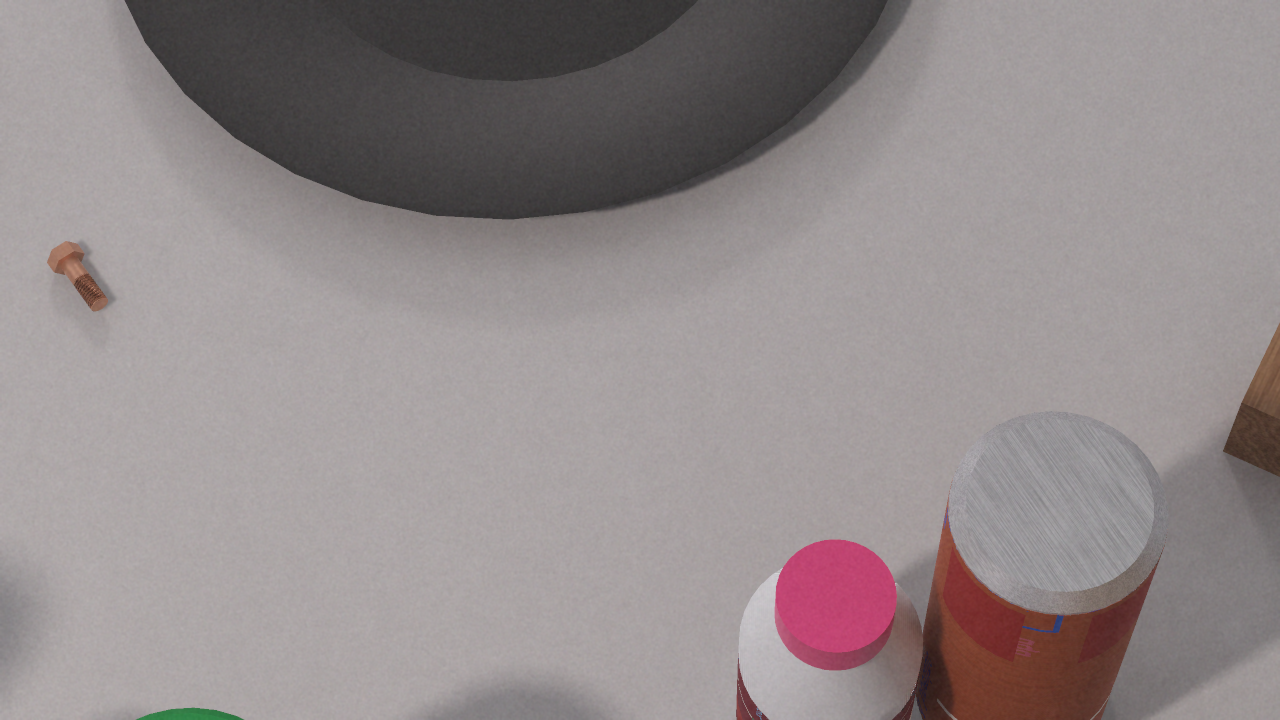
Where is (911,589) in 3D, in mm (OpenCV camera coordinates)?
(77, 65, 860)

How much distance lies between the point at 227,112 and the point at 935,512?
0.805 ft

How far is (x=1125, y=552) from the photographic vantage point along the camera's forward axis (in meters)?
0.72

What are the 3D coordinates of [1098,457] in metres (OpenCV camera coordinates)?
(0.111, 0.024, 0.730)

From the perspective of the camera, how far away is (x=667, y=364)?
2.926 feet

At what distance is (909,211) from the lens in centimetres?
91.3

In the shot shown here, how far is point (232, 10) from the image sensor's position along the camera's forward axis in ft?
3.07

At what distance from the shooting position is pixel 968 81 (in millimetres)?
932

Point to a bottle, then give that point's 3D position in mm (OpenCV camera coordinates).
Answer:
(829, 640), at (47, 69, 742)

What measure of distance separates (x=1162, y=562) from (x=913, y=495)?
0.07 meters

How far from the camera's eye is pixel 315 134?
0.91m

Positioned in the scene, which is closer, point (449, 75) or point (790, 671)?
point (790, 671)

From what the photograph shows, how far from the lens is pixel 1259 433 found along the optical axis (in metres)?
0.86

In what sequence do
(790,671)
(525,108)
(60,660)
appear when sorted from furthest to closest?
(525,108), (60,660), (790,671)

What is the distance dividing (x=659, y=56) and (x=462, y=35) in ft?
0.20

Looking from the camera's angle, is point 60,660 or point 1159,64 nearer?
point 60,660

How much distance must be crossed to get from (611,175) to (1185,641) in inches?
8.55

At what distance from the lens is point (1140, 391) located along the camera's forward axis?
0.89m
